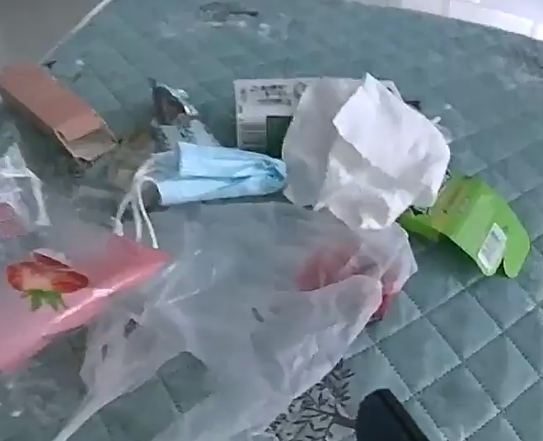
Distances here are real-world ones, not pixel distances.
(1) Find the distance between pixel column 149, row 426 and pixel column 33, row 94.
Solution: Close to 28.8 cm.
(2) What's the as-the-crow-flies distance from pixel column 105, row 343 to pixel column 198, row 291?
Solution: Somewhere around 6.0 cm.
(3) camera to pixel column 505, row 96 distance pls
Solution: The depth is 45.1 cm.
